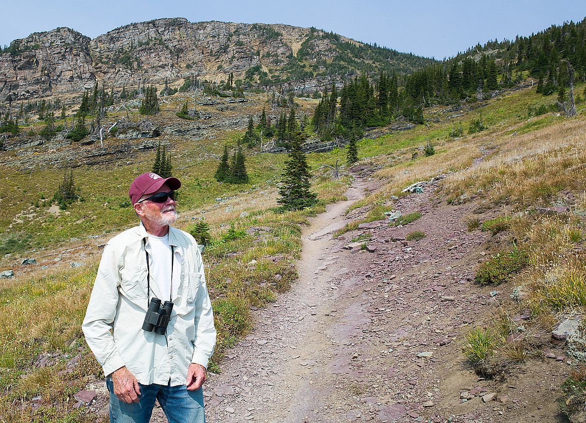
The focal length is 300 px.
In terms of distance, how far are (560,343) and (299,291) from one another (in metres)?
6.06

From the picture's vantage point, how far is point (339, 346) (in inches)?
230

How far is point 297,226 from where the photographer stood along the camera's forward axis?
15875 millimetres

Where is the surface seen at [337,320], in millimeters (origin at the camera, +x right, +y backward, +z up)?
(1021, -6898, -2482)

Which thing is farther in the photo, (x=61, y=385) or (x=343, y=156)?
(x=343, y=156)

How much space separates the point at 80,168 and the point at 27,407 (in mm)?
66635

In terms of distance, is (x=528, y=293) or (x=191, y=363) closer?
(x=191, y=363)

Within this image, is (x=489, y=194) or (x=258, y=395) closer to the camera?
(x=258, y=395)

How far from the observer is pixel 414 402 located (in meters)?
3.94

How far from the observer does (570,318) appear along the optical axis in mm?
3768

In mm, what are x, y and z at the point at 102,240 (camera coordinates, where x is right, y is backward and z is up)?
(-17380, -27688, -2679)

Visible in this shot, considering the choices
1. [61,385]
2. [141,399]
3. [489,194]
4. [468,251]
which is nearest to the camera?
[141,399]

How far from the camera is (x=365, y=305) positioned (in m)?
7.09

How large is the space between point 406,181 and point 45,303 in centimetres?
1861

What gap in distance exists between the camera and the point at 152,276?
8.92 ft

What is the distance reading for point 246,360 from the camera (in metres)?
5.80

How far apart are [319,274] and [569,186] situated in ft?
23.4

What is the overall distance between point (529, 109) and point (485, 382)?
5583 cm

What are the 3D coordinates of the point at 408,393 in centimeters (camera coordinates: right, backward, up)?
(158, -413, -248)

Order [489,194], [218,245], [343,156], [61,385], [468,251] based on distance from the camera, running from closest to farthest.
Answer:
[61,385] → [468,251] → [489,194] → [218,245] → [343,156]

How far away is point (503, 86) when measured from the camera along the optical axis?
7488 cm

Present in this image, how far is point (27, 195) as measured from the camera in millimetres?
45250

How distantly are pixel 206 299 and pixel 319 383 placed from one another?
2.99 meters
